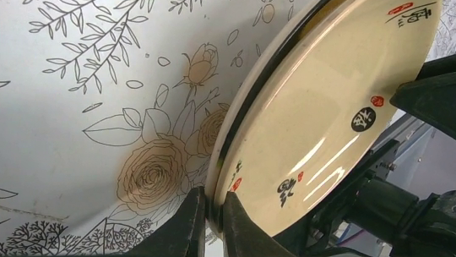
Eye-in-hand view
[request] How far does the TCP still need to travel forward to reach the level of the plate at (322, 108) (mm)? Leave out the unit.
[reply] 57
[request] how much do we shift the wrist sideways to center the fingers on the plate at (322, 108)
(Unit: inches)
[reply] right: 2.3
